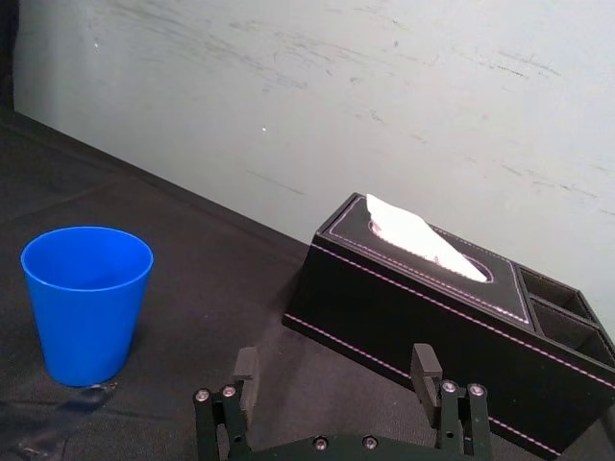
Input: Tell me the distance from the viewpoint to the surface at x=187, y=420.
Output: Estimated at 23.1 centimeters.
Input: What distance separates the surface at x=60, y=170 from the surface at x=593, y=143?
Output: Looks like 71.3 centimeters.
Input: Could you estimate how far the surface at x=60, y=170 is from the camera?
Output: Looks like 43.4 centimeters.
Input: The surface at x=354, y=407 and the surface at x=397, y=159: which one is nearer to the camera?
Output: the surface at x=354, y=407
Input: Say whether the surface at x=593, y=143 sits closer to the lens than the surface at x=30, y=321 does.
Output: No
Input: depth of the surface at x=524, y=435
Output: 29.1 centimeters, roughly.
